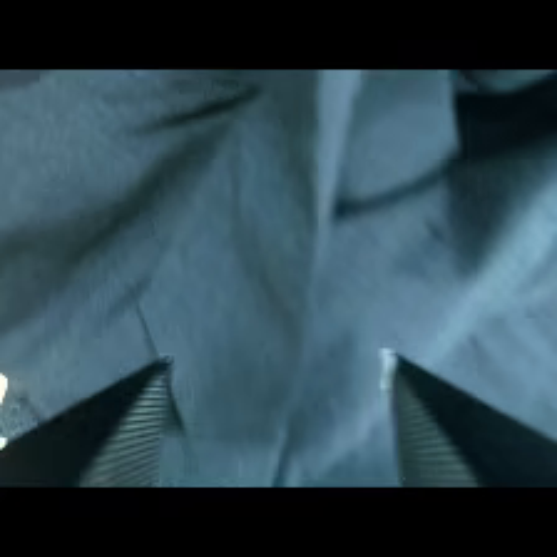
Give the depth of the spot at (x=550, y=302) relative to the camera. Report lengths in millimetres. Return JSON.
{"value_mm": 234}
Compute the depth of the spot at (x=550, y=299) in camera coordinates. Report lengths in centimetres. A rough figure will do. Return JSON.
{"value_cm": 23}
